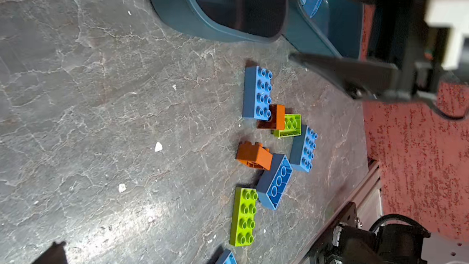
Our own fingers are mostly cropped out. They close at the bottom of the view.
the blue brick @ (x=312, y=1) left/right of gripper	Right.
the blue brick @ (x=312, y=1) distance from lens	18in.
